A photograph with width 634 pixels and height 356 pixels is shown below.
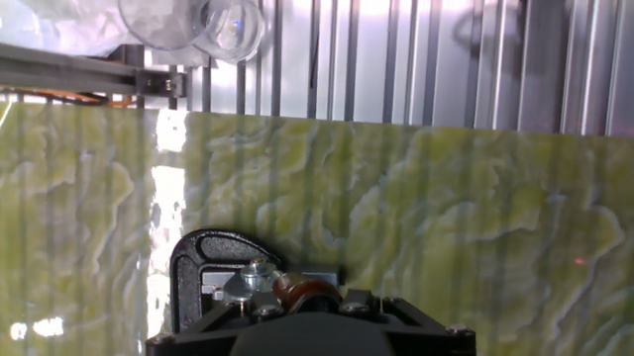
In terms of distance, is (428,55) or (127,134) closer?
(428,55)

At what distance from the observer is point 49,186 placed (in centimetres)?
54.8

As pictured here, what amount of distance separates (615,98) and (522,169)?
0.340 feet

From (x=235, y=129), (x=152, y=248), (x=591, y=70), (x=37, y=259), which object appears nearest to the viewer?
(x=591, y=70)

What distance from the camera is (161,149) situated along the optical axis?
0.514m

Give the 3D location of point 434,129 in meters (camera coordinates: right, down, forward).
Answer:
(0.115, -0.045, 0.451)

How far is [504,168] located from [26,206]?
56.0 cm

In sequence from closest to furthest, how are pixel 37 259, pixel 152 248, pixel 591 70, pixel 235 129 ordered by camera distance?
pixel 591 70 < pixel 235 129 < pixel 152 248 < pixel 37 259

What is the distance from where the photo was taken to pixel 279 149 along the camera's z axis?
1.595 feet

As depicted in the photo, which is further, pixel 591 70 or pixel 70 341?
pixel 70 341

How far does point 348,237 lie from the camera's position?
480 mm

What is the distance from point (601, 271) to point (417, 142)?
0.214 metres

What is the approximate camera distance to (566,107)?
426 millimetres

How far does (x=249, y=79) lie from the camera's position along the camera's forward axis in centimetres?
48.7

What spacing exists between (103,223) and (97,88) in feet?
0.627

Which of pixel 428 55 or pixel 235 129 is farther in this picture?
pixel 235 129

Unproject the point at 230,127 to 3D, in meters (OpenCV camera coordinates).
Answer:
(-0.099, -0.052, 0.495)

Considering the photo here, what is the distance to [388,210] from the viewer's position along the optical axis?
46.8 centimetres

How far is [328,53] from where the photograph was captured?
18.36 inches

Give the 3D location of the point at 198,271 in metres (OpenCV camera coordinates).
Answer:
(-0.137, 0.110, 0.506)

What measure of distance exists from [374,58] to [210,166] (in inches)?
8.48

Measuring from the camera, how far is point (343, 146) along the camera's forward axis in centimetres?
47.2

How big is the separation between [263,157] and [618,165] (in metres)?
0.350
